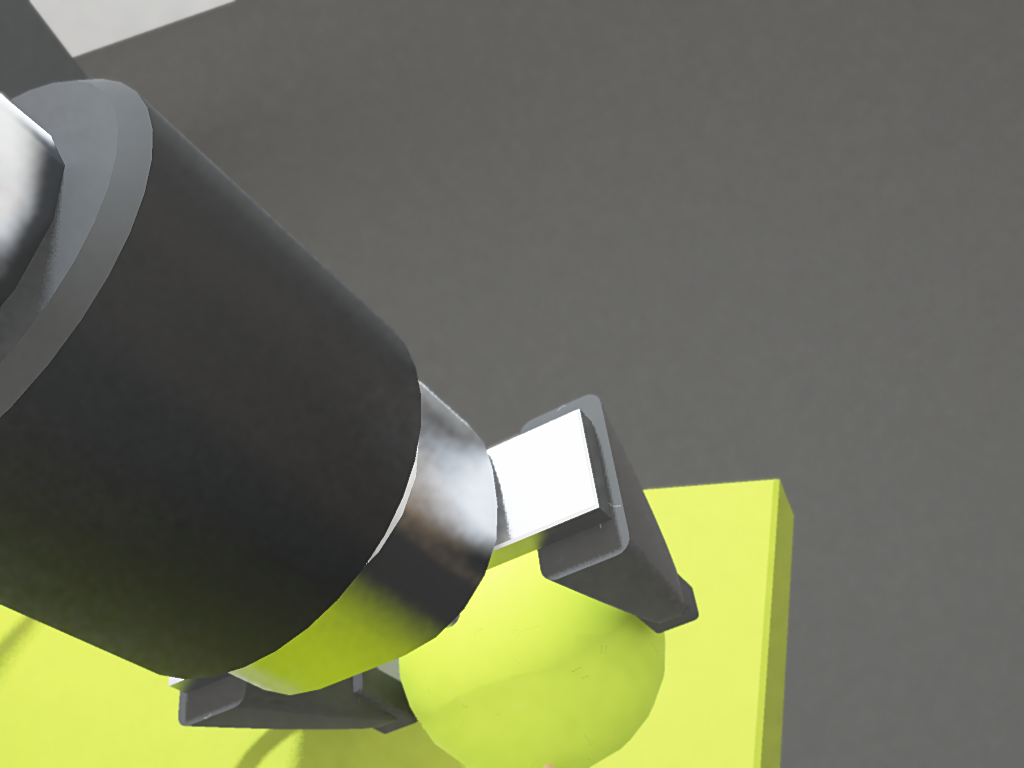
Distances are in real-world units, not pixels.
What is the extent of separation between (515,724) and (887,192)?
1.68 m

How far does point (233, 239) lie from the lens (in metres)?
0.15

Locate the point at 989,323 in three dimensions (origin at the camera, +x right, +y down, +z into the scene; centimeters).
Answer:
(64.0, -8.1, 152.0)

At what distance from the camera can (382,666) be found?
44.3 cm

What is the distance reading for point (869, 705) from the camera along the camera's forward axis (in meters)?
1.23

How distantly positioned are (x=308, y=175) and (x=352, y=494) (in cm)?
250.1

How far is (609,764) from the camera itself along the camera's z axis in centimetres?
41.1

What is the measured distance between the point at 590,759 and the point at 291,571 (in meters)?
0.12

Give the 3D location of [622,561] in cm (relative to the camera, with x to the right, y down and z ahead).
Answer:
(1.9, 3.1, 20.0)

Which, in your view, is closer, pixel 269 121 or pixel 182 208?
pixel 182 208

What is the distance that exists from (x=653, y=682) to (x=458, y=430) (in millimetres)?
87

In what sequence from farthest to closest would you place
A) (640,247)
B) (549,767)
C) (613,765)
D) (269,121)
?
1. (269,121)
2. (640,247)
3. (613,765)
4. (549,767)

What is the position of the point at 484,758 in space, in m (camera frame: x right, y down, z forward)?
(-0.006, 0.082, 0.250)

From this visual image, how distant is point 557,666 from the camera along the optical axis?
9.41 inches

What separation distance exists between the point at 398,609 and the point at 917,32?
6.848 ft

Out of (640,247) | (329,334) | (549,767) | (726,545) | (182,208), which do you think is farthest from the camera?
(640,247)

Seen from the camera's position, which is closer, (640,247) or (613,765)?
(613,765)

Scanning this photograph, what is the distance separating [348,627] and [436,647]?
0.204 feet

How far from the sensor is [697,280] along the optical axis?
5.944 ft

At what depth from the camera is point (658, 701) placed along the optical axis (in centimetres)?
42.0

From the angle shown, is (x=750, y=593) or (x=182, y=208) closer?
(x=182, y=208)

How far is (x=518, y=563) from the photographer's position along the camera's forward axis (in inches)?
9.78

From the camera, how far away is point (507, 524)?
205mm
